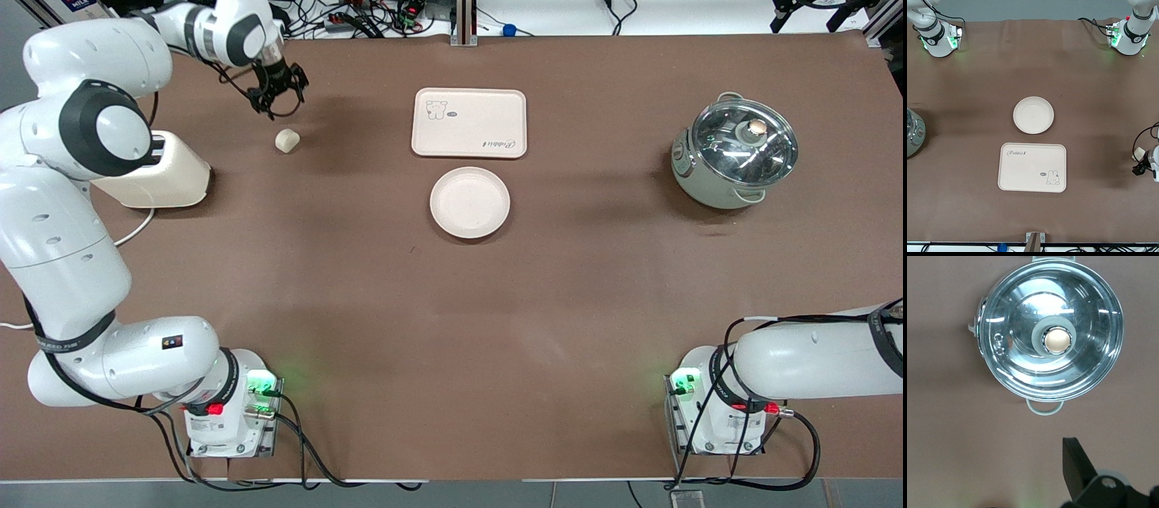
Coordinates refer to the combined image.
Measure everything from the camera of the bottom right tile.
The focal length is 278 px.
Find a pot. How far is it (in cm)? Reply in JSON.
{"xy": [1049, 337], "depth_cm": 41.1}
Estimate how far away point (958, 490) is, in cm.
67.5
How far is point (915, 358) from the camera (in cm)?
60.8
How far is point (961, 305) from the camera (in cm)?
58.3
